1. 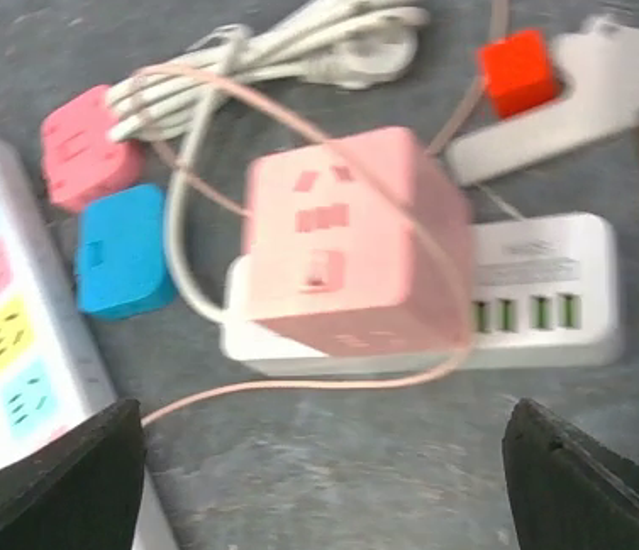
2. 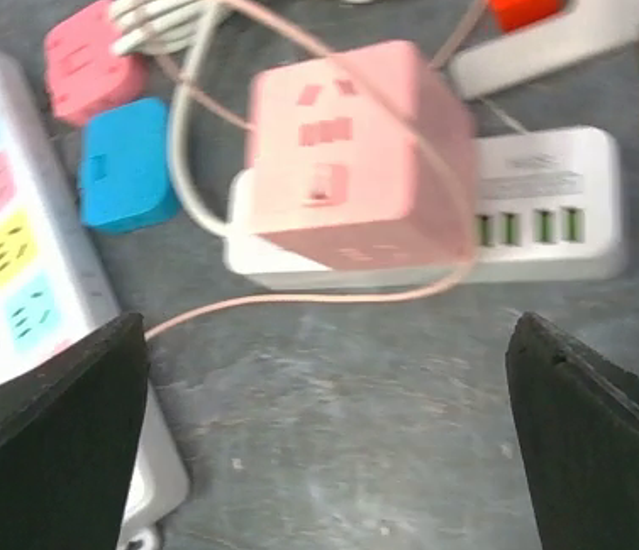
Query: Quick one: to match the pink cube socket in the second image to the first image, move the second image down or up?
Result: down
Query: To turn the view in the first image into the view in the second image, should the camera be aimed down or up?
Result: down
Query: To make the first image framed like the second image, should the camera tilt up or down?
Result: down
